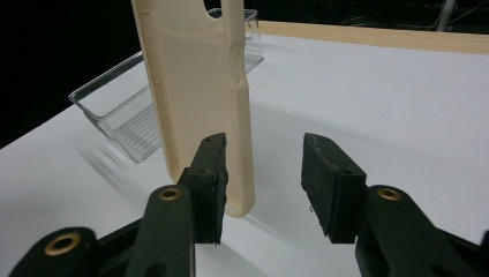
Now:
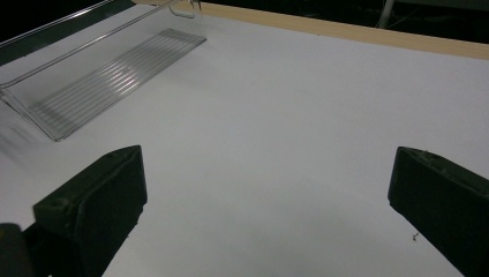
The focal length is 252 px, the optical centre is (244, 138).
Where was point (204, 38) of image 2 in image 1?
[261, 57]
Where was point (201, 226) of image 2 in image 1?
[279, 249]
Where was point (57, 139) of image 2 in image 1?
[138, 160]
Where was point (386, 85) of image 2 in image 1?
[469, 98]
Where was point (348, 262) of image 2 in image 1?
out of view
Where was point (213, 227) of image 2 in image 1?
[292, 251]
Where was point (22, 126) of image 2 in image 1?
[109, 148]
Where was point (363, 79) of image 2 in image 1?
[439, 91]
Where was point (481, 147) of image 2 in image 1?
out of view
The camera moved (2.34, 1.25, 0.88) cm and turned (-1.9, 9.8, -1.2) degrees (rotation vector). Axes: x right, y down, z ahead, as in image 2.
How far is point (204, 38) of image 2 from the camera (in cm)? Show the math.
Same point in image 1: (261, 57)
Lens distortion: small
With the camera's turn undone = (261, 57) rotated by (1.9, -9.8, 1.2) degrees = (220, 47)
Parallax in x = 220 − 204 = 16 px
Pixels from centre = 220 − 244 = -24 px
Depth = (focal length × move right − pixels from centre × move ahead) / parallax = (252 × 2.34 − (-24) × 0.88) / 16 = (589.68 − (-21.12)) / 16 = 610.8 / 16 = 38.2 cm
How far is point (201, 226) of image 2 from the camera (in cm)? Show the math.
Same point in image 1: (279, 249)
Lens distortion: small
With the camera's turn undone = (279, 249) rotated by (1.9, -9.8, 1.2) degrees = (233, 239)
Parallax in x = 233 − 201 = 32 px
Pixels from centre = 233 − 244 = -11 px
Depth = (focal length × move right − pixels from centre × move ahead) / parallax = (252 × 2.34 − (-11) × 0.88) / 32 = (589.68 − (-9.68)) / 32 = 599.36 / 32 = 18.7 cm
